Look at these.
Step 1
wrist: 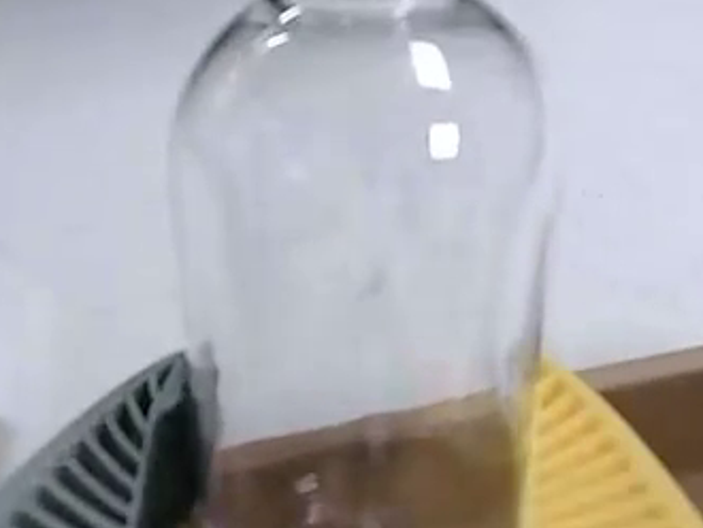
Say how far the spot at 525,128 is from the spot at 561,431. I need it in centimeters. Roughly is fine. 17
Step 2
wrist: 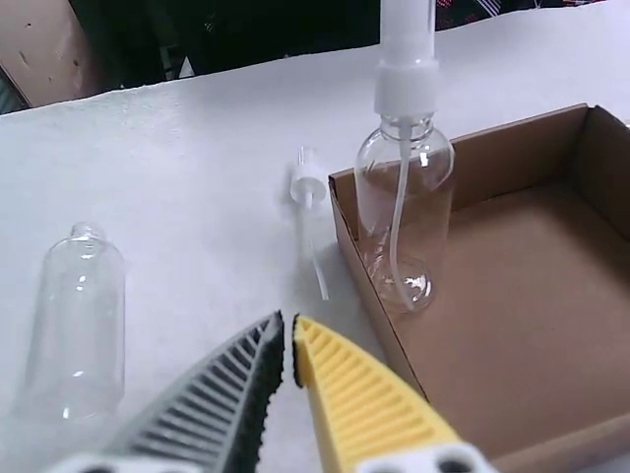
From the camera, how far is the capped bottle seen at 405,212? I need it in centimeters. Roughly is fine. 18
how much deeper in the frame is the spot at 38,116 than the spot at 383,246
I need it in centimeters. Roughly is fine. 20
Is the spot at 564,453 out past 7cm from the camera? yes
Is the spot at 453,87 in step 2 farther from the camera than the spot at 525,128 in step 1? yes
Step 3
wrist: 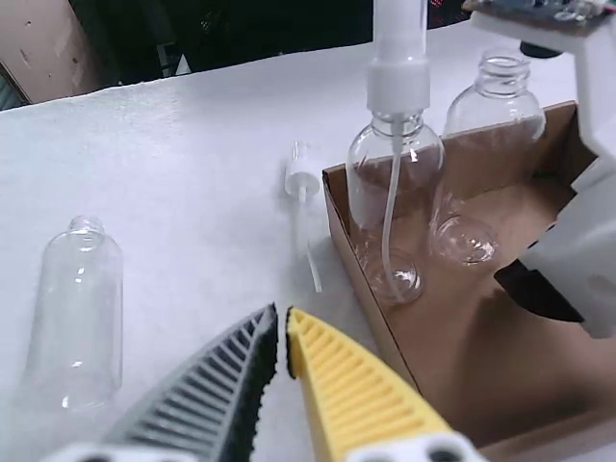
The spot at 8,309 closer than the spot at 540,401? no
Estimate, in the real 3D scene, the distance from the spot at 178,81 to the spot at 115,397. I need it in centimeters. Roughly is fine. 30
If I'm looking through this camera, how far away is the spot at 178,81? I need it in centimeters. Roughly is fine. 42
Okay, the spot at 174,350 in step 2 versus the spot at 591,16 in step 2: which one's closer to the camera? spot at 174,350 in step 2
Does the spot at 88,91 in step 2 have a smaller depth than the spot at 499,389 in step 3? no
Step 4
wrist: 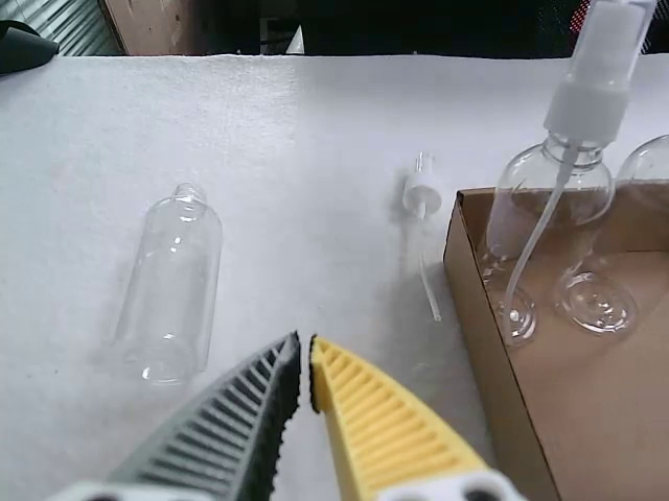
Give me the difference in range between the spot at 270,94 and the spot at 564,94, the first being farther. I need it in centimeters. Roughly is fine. 24
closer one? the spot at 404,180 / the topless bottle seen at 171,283 topless bottle seen at 171,283
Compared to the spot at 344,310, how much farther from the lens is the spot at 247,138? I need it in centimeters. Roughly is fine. 11
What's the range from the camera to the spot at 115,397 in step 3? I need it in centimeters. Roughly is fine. 22
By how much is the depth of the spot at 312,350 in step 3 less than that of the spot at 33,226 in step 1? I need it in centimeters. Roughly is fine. 13
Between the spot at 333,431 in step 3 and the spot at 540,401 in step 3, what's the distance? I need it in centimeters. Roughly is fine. 15
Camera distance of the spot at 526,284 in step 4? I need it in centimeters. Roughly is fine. 25
